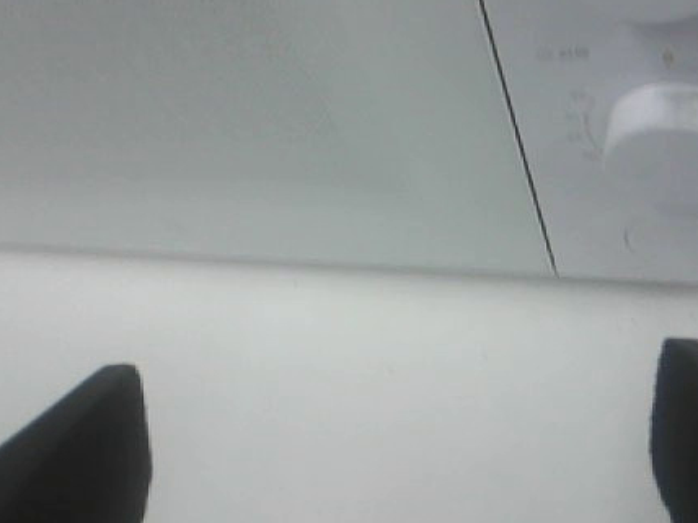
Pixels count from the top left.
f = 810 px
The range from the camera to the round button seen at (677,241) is 0.279 m.
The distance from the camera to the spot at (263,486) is 0.314 m.
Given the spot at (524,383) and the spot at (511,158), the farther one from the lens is the spot at (524,383).
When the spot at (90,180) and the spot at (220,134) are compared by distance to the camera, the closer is the spot at (220,134).
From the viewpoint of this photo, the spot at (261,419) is 0.331 m away.
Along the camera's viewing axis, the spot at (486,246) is 0.318 m out.
